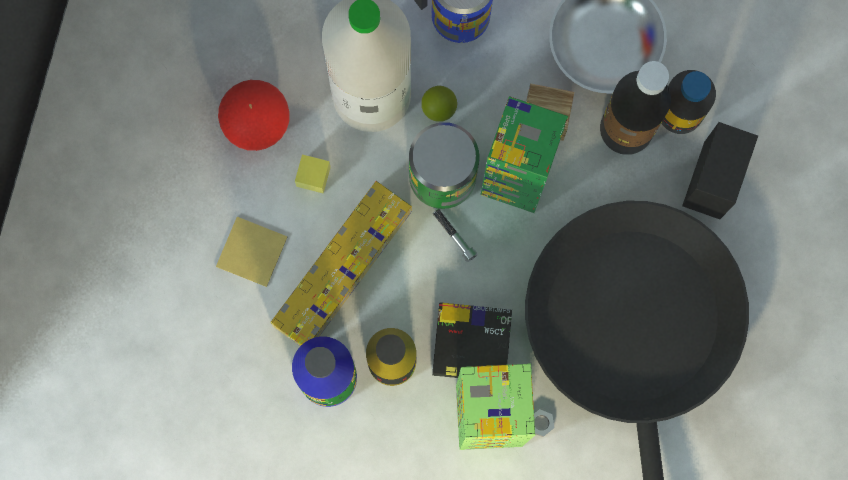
- Quick one: depth of the box near [522, 154]? Roughly is fine.
- About 1.8 m.
- For this image, determine the depth of the bottle near [324, 371]. Roughly is fine.
- Roughly 1.8 m from the viewpoint.
- Guess how far the tile near [251, 251] is from the lens. Roughly is fine.
- Its depth is about 2.0 m.
- Range to pixel [314, 265]? Roughly is fine.
- Approximately 2.0 m.
- Where along the depth axis is pixel [439, 427], counting from the camera? Roughly is fine.
- 2.0 m, roughly.
